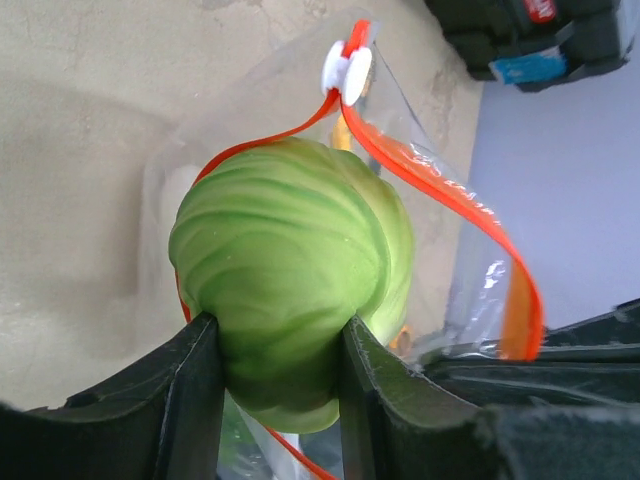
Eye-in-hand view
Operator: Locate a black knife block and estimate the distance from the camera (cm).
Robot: Not in the image.
